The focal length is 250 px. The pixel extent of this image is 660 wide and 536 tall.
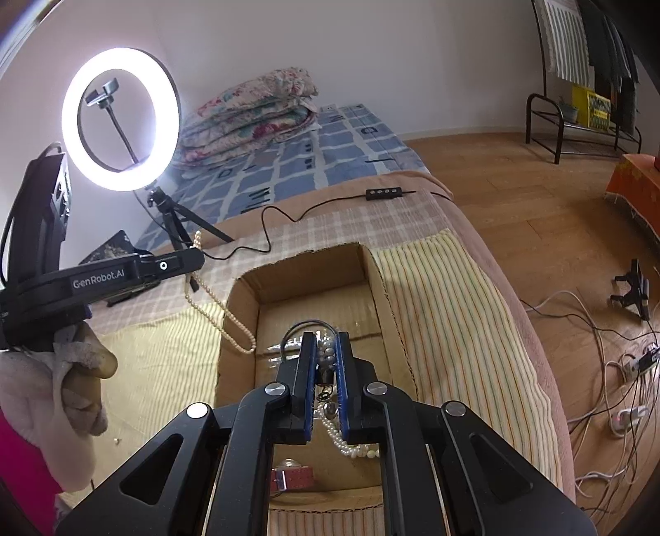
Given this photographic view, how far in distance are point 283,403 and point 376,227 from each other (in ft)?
1.178

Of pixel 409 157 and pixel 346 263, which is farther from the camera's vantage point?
pixel 409 157

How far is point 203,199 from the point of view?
2.486 ft

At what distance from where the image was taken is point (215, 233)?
47.2 centimetres

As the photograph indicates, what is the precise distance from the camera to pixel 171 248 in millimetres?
567

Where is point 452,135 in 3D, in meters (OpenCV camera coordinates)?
(0.852, -0.927, 1.350)

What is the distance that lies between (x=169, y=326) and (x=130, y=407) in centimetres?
16.5

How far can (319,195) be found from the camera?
516mm

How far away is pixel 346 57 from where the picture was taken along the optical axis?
1.036 meters

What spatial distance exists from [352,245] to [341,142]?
656 millimetres

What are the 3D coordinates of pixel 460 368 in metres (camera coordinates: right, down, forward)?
(0.135, 0.093, 0.214)

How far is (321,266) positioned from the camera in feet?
0.999

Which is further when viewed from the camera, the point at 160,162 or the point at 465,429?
the point at 160,162

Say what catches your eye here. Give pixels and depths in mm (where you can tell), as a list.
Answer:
- yellow striped cloth [445,313]: 259 mm
- tripod [174,218]: 395 mm
- wooden floor [618,370]
- pink watch strap [293,476]: 151 mm

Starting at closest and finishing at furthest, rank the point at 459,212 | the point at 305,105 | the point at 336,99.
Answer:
the point at 459,212
the point at 305,105
the point at 336,99

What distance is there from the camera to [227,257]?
0.455m

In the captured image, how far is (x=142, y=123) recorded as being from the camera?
0.245 meters

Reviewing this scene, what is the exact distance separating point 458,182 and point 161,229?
1.221m
